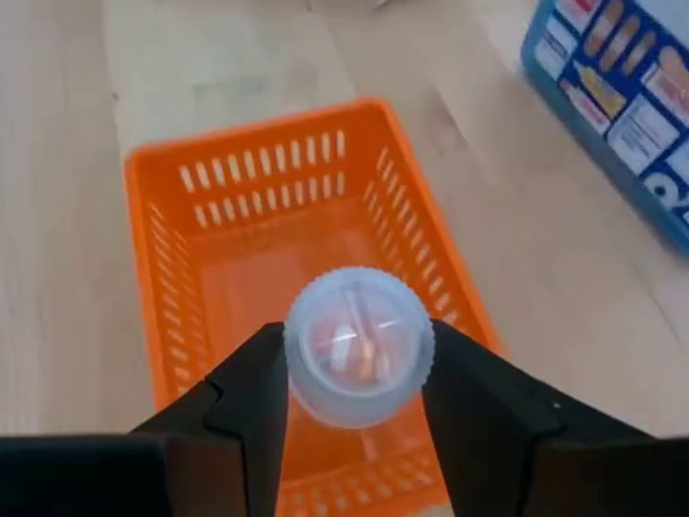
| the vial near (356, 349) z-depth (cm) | 8.8 |
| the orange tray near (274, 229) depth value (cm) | 23.0 |
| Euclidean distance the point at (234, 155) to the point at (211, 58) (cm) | 12.5 |
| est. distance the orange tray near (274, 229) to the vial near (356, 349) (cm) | 15.0 |
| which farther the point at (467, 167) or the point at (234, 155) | point at (467, 167) |
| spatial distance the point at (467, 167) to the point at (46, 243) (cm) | 22.2 |
